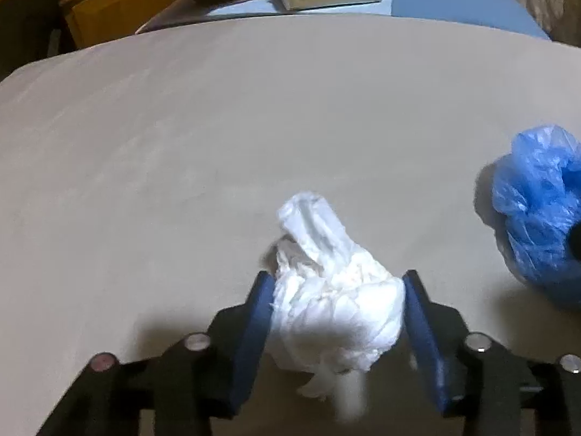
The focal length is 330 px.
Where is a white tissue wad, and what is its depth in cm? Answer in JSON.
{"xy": [337, 304], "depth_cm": 10.2}
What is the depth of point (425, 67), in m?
0.250
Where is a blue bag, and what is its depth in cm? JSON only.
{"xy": [553, 182], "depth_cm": 12.9}
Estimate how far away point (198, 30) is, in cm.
32.9
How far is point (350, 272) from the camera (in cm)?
11.5
